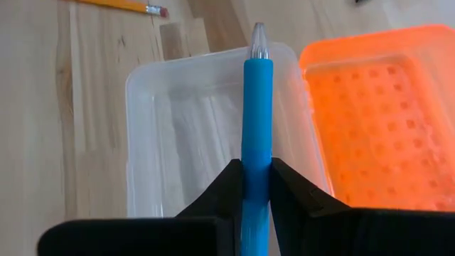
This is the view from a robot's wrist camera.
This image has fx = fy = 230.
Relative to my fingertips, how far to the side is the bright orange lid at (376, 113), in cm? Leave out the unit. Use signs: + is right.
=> +11.4
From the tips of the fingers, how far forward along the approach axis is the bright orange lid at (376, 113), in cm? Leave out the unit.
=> 9.4
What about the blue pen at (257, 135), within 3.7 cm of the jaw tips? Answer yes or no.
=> Yes
